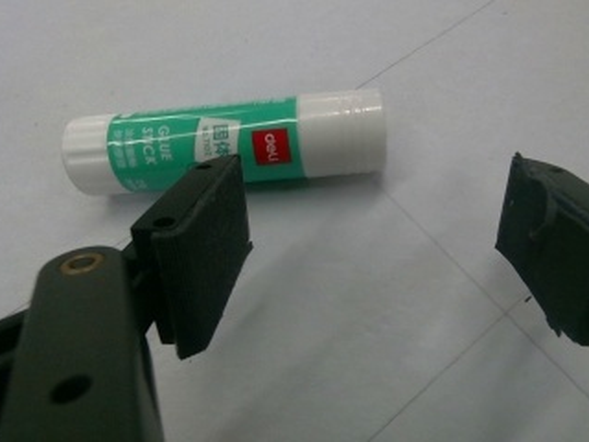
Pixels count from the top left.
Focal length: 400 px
Width of the white cap located at (341,124) please. -> roughly 2.7 cm
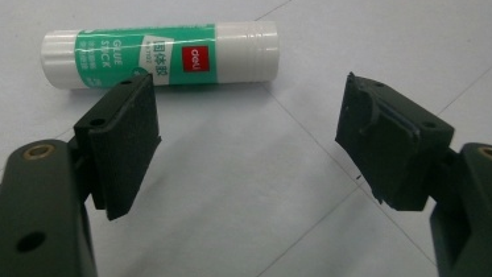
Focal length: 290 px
Width of the green glue stick located at (226,52) please. -> roughly 2.3 cm
